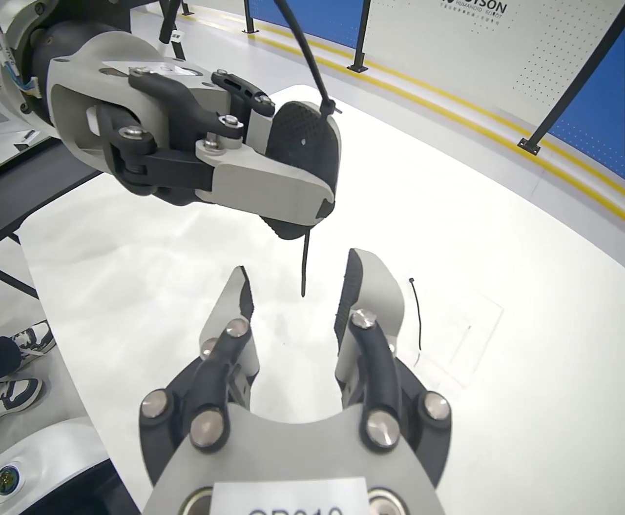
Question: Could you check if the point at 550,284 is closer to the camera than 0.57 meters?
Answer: yes

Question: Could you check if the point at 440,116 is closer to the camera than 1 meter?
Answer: no

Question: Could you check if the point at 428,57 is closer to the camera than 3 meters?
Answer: yes

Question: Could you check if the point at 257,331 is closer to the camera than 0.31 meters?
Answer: yes

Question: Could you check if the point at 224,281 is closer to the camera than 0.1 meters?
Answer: no

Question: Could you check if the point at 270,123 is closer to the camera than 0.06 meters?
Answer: no

